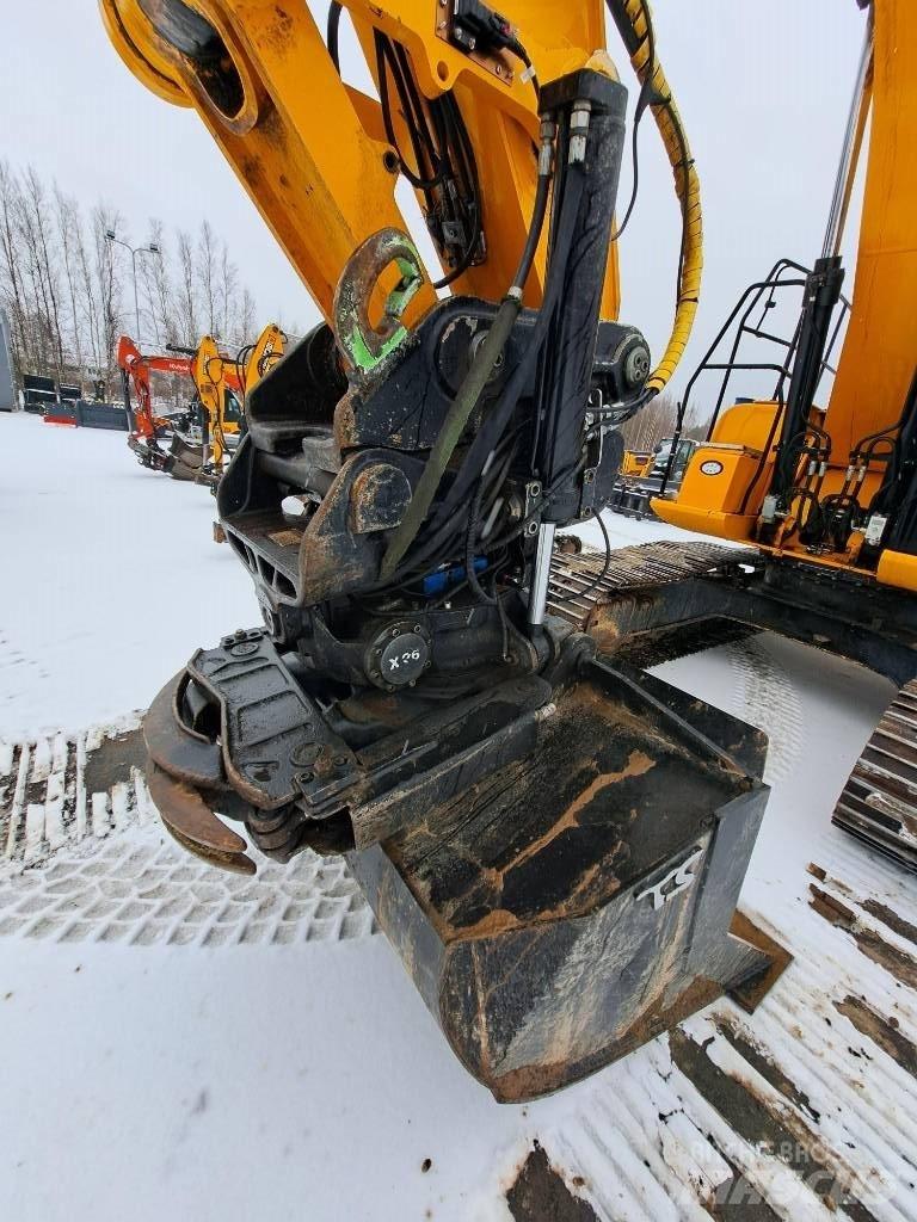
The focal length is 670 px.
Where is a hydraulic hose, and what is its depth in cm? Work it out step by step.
Location: (467, 392)
Endpoints: (387, 578), (552, 128)
Size in pixels = √((552 - 387)² + (578 - 128)²) = 479 px
True size ≈ 79.9 cm
Depth = focal length × true size / size in pixels = 670 × 79.9 / 479 = 111.8 cm
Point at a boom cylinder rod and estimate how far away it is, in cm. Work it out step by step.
Location: (851, 148)
Endpoints: (829, 258), (871, 6)
Size in pixels = √((871 - 829)² + (258 - 6)²) = 255 px
True size ≈ 90.4 cm
Depth = focal length × true size / size in pixels = 670 × 90.4 / 255 = 237.5 cm
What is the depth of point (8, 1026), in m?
1.374
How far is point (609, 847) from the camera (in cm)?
122.9
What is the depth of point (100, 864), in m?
1.736
